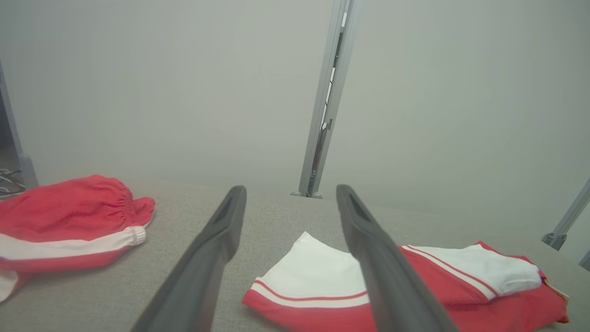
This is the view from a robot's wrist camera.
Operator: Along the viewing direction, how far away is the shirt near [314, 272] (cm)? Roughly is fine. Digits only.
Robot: 26
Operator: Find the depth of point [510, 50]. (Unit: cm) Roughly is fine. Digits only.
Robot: 60
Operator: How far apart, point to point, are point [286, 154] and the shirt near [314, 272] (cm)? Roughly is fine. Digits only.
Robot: 48
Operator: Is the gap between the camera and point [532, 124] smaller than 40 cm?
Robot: No
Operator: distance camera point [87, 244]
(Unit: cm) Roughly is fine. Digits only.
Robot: 23
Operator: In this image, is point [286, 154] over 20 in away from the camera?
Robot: Yes
